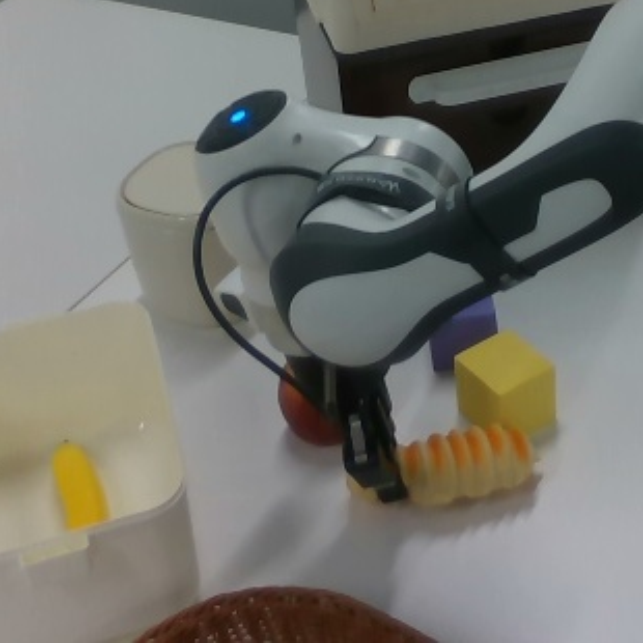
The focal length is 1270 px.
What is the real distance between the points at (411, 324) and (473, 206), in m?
0.09
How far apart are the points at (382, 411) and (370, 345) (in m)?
0.23
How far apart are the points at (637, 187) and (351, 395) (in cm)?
33.1
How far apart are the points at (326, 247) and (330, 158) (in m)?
0.10
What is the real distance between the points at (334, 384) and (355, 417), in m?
0.04
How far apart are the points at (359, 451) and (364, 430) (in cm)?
1.5
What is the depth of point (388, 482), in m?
0.94
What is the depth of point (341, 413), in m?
0.91
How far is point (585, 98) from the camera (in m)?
0.66
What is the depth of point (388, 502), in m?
0.98
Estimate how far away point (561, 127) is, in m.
0.67
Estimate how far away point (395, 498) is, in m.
0.98
